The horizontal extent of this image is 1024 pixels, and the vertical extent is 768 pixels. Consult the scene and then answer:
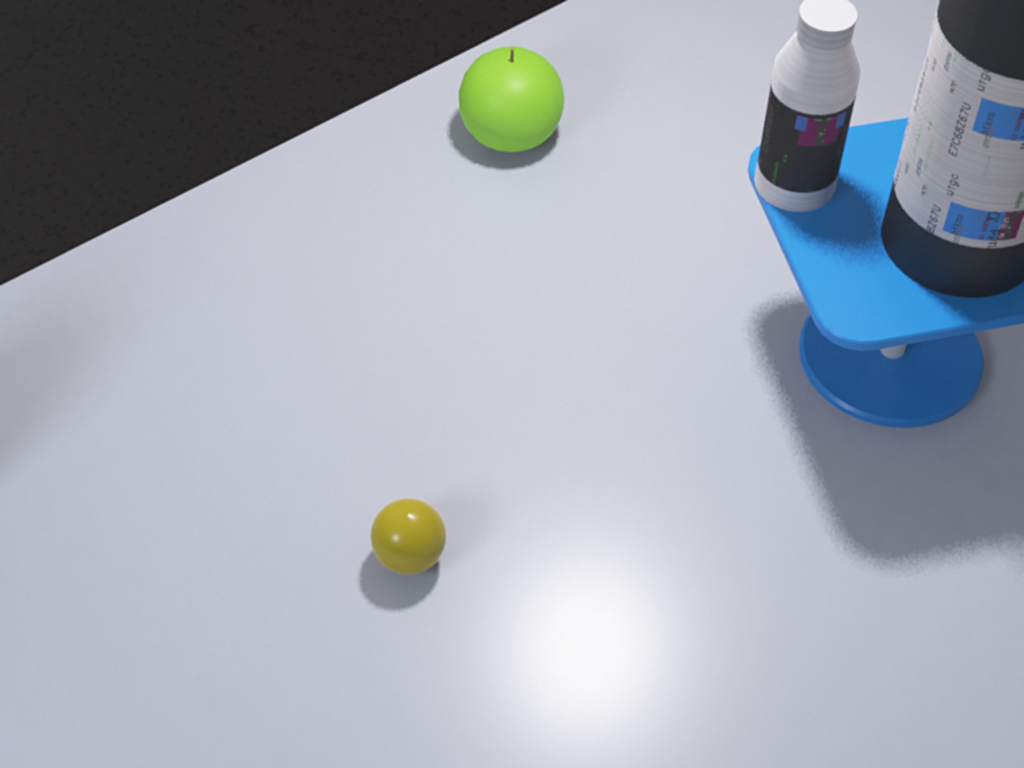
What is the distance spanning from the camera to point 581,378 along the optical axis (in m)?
1.069

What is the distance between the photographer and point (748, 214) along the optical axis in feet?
3.809

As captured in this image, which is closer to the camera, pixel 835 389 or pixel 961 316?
pixel 961 316

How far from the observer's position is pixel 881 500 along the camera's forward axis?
1.014 metres

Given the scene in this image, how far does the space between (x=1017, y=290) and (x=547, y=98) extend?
13.99 inches

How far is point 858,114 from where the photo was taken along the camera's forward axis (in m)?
1.225

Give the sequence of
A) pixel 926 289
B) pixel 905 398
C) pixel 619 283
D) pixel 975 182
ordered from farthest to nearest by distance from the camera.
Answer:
pixel 619 283 > pixel 905 398 > pixel 926 289 > pixel 975 182

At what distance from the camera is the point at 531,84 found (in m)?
1.148

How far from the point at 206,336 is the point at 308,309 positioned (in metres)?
0.067

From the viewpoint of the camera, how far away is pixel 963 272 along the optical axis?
3.055 feet

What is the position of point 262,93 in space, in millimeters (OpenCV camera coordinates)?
(-372, -433, 2564)

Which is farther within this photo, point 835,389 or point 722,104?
point 722,104

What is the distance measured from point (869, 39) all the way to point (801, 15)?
0.396 metres

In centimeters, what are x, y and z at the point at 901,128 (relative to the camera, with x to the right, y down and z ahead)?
(23.3, -15.3, 103.1)

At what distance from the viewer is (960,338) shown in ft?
3.555

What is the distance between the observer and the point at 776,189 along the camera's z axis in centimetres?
97.9

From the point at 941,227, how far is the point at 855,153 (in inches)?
4.66
